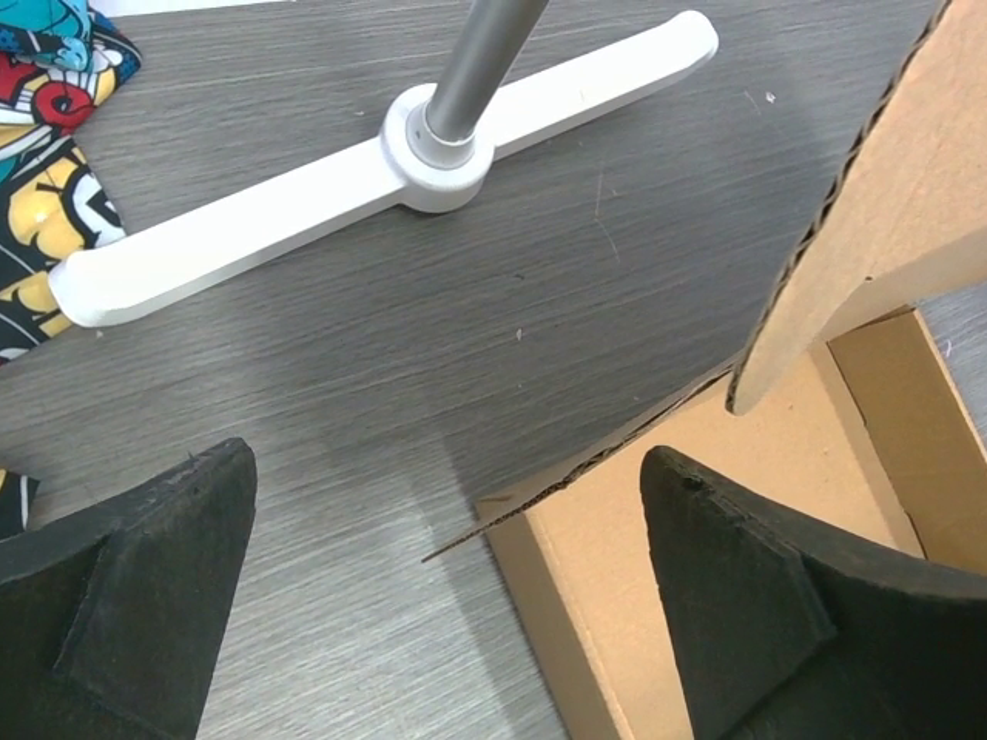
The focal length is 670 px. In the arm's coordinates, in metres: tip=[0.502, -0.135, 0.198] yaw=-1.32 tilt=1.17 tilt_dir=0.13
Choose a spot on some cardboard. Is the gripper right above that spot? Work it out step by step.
Cardboard: pixel (822, 450)
Where the gripper would land: (343, 510)
Offset right in the picture ≈ 0.285 m
Offset up in the picture ≈ 0.041 m
Picture right, in the arm's axes = (cos(yaw), sin(yaw)) = (cos(-1.32), sin(-1.32)) = (0.248, -0.969)
Picture up, in the arm's axes = (-sin(yaw), cos(yaw)) = (0.969, 0.248)
Move = offset right × picture right + offset up × picture up = 0.285 × (0.248, -0.969) + 0.041 × (0.969, 0.248) = (0.110, -0.266) m
Target = tip + move = (0.502, -0.135) + (0.110, -0.266) = (0.612, -0.401) m
Distance to move = √(0.110² + (-0.266)²) = 0.288 m
Lined up (within 0.02 m)? 0.288 ≥ 0.02, so no
